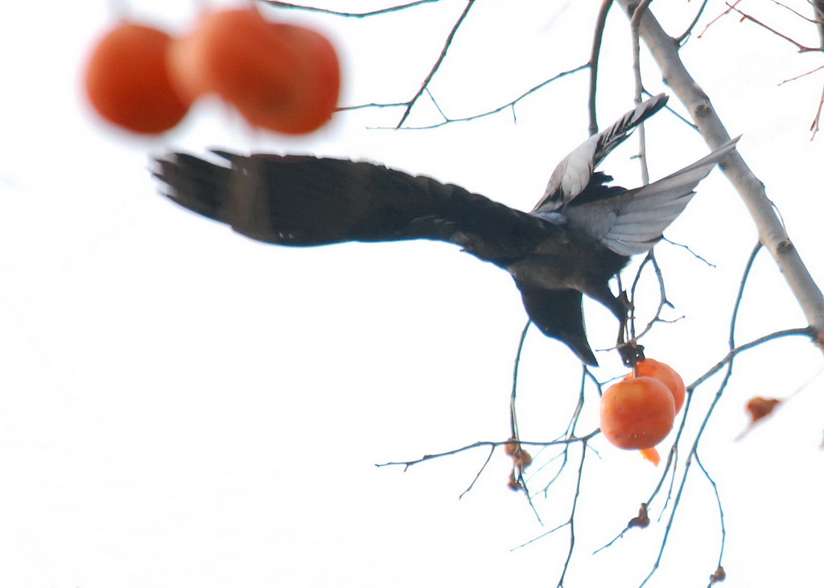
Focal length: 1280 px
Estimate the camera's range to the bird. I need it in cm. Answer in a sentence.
I'd say 118 centimetres.
